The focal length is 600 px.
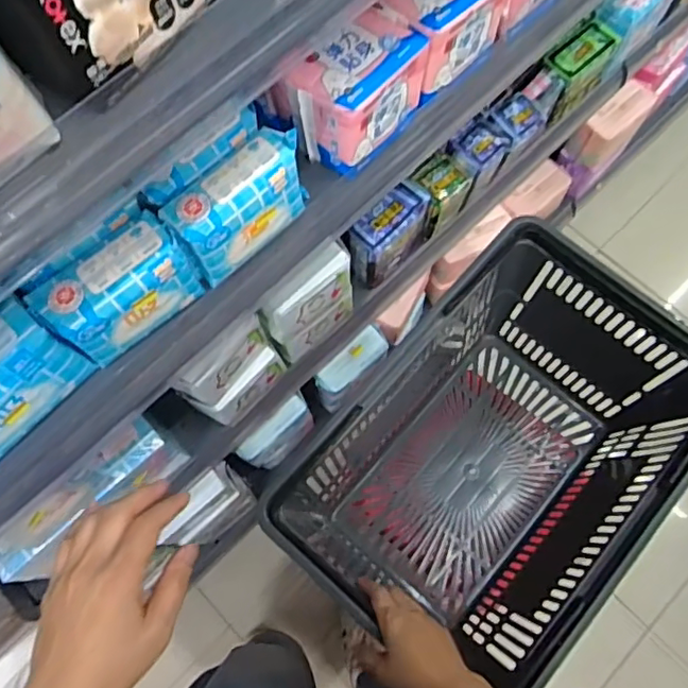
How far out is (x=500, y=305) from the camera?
823 millimetres

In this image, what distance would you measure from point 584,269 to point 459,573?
427 millimetres

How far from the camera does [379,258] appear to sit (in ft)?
2.636

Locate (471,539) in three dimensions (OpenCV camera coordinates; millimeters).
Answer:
(174, 267, 809)

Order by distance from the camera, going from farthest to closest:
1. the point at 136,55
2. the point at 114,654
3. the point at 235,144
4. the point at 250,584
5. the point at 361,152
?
the point at 250,584 → the point at 361,152 → the point at 235,144 → the point at 114,654 → the point at 136,55

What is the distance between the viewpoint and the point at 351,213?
596 millimetres

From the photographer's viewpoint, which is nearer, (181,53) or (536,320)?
(181,53)

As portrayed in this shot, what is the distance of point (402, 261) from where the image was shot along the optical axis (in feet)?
2.916

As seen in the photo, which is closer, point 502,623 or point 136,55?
point 136,55

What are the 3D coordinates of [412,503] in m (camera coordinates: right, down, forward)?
(0.097, 0.225, 0.839)

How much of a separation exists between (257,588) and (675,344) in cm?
90.8

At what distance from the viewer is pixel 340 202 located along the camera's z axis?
570 millimetres

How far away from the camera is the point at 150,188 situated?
1.547ft

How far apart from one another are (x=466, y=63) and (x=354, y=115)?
0.515 feet

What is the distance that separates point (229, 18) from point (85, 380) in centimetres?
31.3

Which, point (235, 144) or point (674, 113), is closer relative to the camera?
point (235, 144)

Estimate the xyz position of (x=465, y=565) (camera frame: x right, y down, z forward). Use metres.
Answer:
(0.164, 0.298, 0.800)

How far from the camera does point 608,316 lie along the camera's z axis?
709 mm

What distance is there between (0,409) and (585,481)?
26.53 inches

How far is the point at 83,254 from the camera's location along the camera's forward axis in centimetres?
46.6

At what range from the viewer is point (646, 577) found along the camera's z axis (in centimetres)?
118.2

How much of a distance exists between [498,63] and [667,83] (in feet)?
2.907

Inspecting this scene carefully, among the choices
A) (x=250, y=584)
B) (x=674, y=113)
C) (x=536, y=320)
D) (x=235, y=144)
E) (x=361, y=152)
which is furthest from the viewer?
(x=674, y=113)
